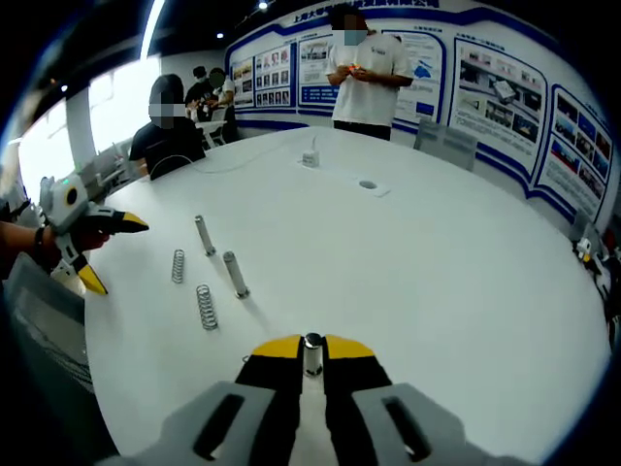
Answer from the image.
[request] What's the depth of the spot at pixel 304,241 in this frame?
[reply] 282mm.
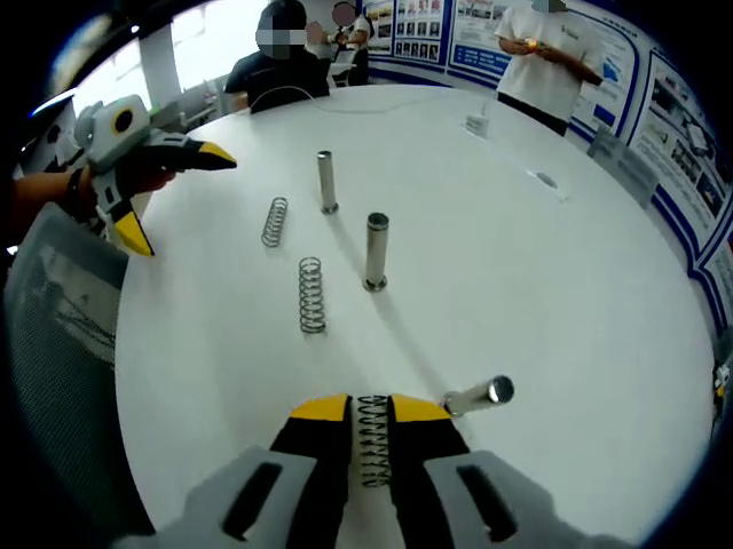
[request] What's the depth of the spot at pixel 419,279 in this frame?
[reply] 171mm.
